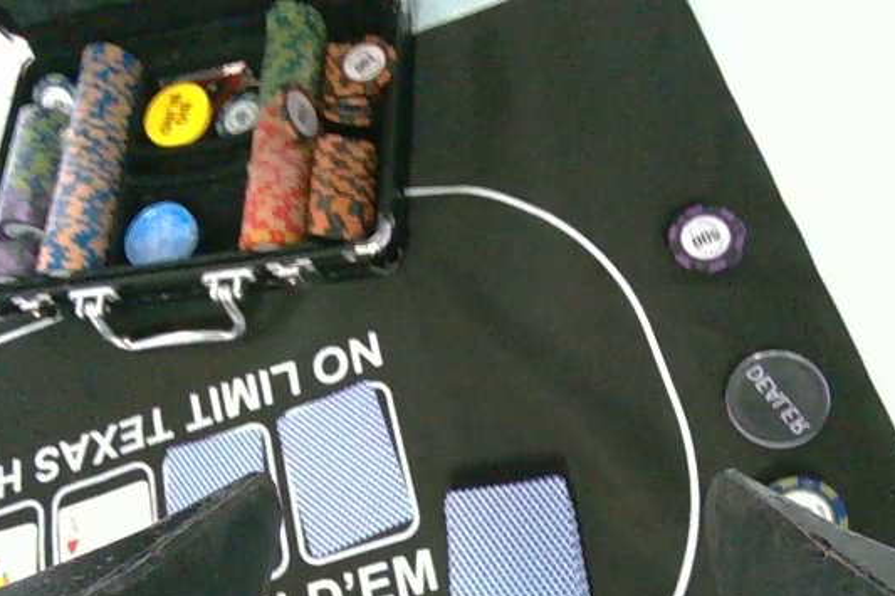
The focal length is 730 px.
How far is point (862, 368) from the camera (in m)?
0.370
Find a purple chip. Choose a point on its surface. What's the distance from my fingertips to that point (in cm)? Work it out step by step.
Where the fingertips would meet: pixel (489, 491), depth ≈ 14.9 cm
Purple chip: pixel (707, 230), depth ≈ 40.2 cm
Ahead = object depth - fingertip depth = 40.2 - 14.9 = 25.3 cm
Right of the fingertips ≈ 12.0 cm
Down from the fingertips ≈ -11.4 cm
Total distance = sqrt(ahead^2 + right^2 + down^2) = sqrt(25.3^2 + 12.0^2 + (-11.4)^2) = 30.2 cm
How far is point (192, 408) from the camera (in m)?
0.449
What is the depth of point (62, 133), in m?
0.495
